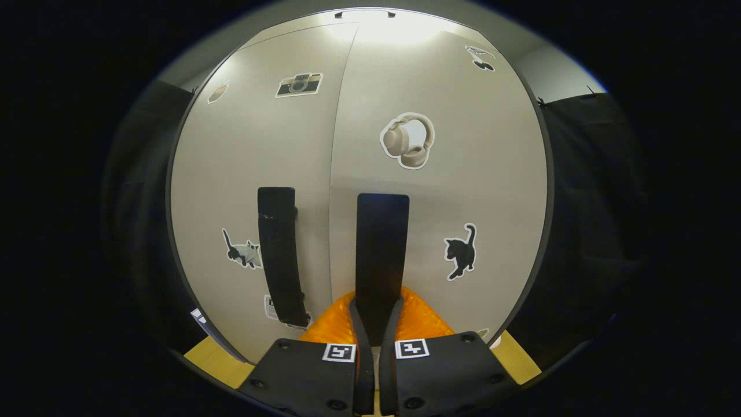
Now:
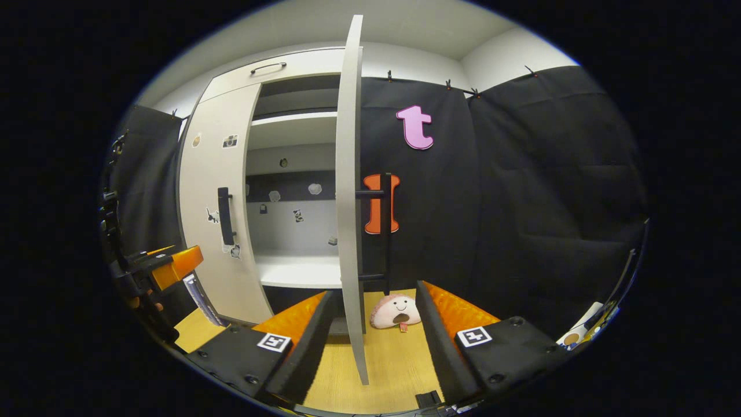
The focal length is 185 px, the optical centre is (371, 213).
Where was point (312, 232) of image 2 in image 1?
hidden
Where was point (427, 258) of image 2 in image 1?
hidden
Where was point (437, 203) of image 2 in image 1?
hidden
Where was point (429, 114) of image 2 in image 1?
hidden
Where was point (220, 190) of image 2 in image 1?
[261, 181]
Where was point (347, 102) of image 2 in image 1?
moved
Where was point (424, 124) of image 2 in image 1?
hidden
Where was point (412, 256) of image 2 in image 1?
hidden
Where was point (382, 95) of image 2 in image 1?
hidden
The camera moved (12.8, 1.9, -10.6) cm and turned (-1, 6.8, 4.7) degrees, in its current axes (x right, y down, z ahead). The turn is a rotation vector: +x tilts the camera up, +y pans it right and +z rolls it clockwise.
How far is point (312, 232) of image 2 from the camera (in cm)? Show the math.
In image 1: hidden, so can't triangulate
Estimated depth ≈ 38.8 cm
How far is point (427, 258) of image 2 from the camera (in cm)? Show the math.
In image 1: hidden, so can't triangulate
Estimated depth ≈ 52.5 cm
